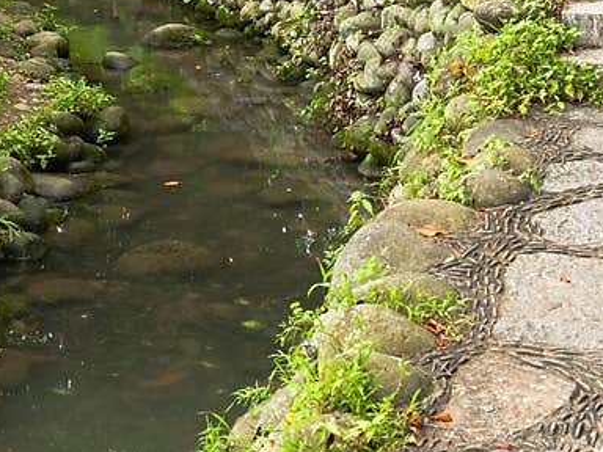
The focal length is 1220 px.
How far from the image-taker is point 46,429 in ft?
15.7

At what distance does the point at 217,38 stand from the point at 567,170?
682cm

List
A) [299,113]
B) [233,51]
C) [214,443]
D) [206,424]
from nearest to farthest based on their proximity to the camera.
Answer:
[214,443]
[206,424]
[299,113]
[233,51]

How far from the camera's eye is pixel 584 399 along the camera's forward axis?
115 inches

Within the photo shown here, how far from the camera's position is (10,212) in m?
6.40

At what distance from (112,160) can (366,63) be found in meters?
1.82

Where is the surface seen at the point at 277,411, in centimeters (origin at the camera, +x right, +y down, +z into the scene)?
(-6, 49, 320)

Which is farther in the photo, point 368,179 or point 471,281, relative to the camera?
point 368,179

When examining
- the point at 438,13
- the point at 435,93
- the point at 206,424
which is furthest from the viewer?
the point at 438,13

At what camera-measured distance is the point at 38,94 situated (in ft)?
27.0

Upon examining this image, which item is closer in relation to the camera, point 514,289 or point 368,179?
point 514,289

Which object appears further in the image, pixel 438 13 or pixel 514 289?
pixel 438 13

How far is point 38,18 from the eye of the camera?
10.2 meters

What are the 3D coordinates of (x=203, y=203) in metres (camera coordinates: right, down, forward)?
(-0.56, -0.13, 6.92)

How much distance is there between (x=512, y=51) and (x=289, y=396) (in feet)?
7.55

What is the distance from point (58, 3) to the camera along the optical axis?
1204 centimetres

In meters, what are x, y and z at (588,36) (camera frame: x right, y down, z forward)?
(1.21, -0.80, 5.17)

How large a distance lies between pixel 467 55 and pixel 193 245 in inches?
72.2

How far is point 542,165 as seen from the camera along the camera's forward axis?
4257mm

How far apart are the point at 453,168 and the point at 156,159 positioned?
3.74m

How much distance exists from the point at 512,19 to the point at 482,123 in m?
0.90

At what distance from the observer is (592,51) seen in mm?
5134

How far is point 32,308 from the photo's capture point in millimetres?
5705
